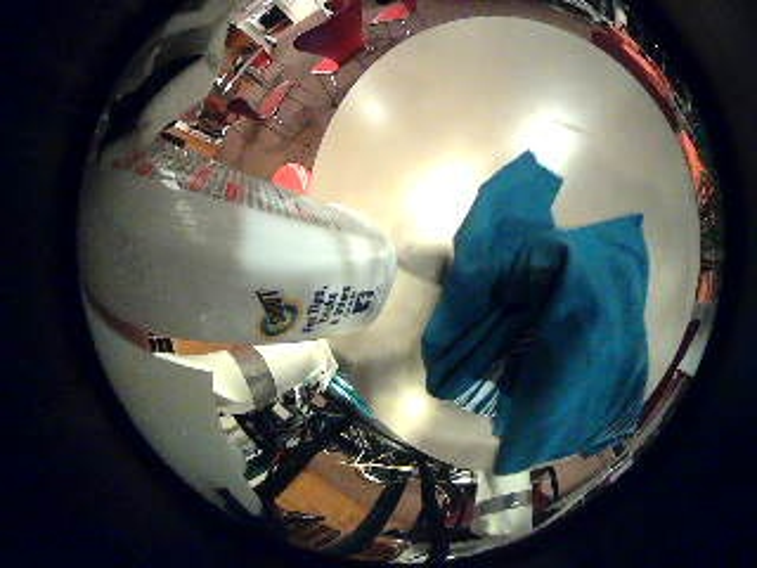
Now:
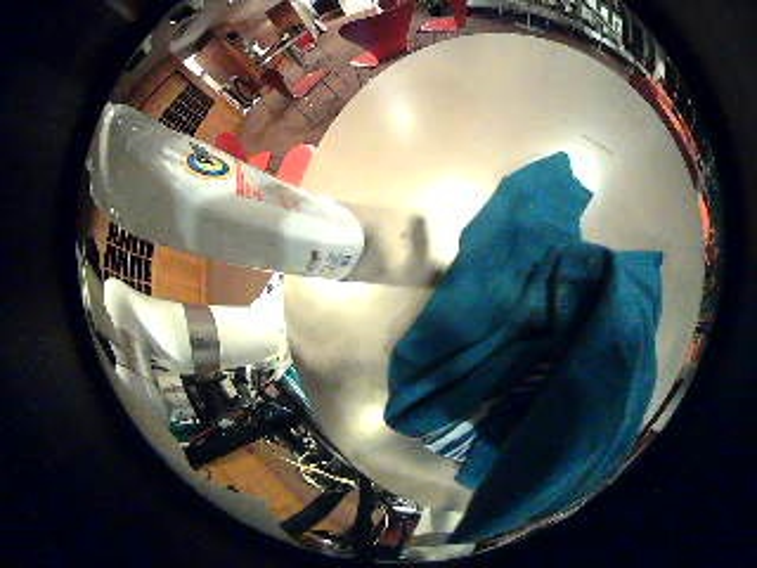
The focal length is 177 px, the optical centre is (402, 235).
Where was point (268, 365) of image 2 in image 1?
[314, 380]
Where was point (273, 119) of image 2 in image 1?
[247, 143]
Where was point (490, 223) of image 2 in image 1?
[475, 229]
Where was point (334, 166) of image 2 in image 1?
[332, 196]
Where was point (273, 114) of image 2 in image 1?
[245, 139]
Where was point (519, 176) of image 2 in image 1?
[494, 182]
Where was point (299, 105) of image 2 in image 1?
[269, 124]
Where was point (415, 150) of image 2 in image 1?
[401, 169]
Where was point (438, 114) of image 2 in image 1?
[414, 129]
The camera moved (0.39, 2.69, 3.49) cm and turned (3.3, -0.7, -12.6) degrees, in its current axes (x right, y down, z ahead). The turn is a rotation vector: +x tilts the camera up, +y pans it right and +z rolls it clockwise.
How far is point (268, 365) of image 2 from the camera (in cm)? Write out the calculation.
In image 1: (314, 380)
Lens distortion: too large to triangulate
Depth ≈ 22.1 cm
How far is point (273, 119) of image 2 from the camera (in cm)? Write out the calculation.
In image 1: (247, 143)
Lens distortion: too large to triangulate
Depth ≈ 209.7 cm
